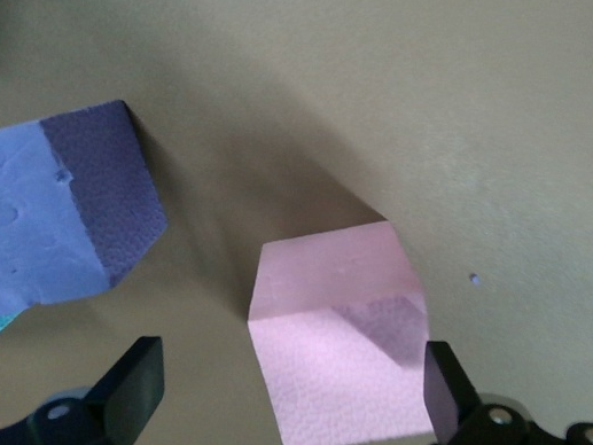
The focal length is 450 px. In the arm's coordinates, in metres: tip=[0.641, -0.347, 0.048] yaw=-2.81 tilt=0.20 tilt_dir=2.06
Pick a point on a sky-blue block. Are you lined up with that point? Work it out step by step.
Sky-blue block: at (57, 212)
Going straight down, the gripper lands at: (294, 363)
Error right in the picture ≈ -0.072 m
Error up in the picture ≈ 0.063 m
Picture right, in the arm's axes = (cos(yaw), sin(yaw)) = (cos(-2.81), sin(-2.81)) = (-0.946, -0.326)
Picture up, in the arm's axes = (-sin(yaw), cos(yaw)) = (0.326, -0.946)
Move = error right · picture right + error up · picture up = -0.072 · (-0.946, -0.326) + 0.063 · (0.326, -0.946) = (0.089, -0.036) m
Goal = tip + move = (0.641, -0.347) + (0.089, -0.036) = (0.730, -0.383) m
Distance to move = √(0.089² + (-0.036)²) = 0.096 m
Lined up (within 0.02 m)? 0.096 ≥ 0.02, so no
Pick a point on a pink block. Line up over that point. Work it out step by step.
Pink block: at (337, 322)
Going straight down, the gripper lands at: (294, 363)
Error right in the picture ≈ 0.015 m
Error up in the picture ≈ 0.025 m
Picture right, in the arm's axes = (cos(yaw), sin(yaw)) = (cos(-2.81), sin(-2.81)) = (-0.946, -0.326)
Picture up, in the arm's axes = (-sin(yaw), cos(yaw)) = (0.326, -0.946)
Move = error right · picture right + error up · picture up = 0.015 · (-0.946, -0.326) + 0.025 · (0.326, -0.946) = (-0.006, -0.029) m
Goal = tip + move = (0.641, -0.347) + (-0.006, -0.029) = (0.635, -0.376) m
Distance to move = √((-0.006)² + (-0.029)²) = 0.030 m
Lined up before moving (within 0.02 m)? 0.030 ≥ 0.02, so no
